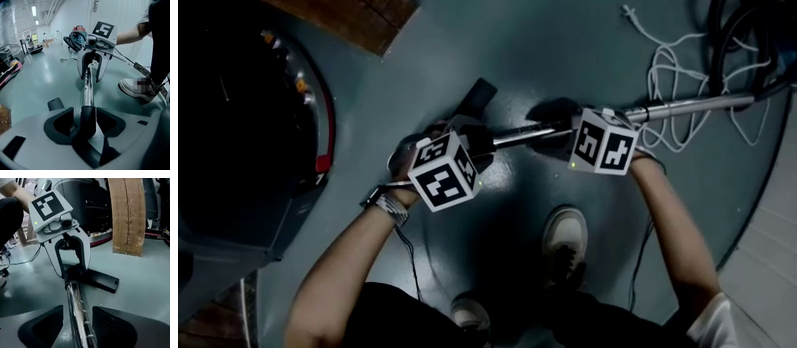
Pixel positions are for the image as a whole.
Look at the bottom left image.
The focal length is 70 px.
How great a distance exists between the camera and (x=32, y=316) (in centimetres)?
5.4

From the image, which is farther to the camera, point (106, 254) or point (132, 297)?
point (106, 254)

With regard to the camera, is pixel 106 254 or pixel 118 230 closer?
pixel 118 230

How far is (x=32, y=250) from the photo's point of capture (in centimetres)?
81.7

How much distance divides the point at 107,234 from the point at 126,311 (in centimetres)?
57.1

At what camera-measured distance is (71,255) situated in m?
0.46

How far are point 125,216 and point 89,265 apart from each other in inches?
11.03

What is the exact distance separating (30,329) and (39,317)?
0.063ft

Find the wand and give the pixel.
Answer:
[72,290]

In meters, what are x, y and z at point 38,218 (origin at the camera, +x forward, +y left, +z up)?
(0.121, 0.089, 0.091)

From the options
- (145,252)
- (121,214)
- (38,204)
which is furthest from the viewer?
(145,252)

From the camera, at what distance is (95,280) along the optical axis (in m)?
0.21

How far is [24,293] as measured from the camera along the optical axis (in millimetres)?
212

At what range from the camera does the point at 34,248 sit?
0.89m

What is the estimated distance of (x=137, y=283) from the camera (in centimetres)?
21.0

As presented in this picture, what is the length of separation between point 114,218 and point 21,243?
1.80 m

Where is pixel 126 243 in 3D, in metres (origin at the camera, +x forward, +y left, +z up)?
(0.356, -0.211, 0.102)
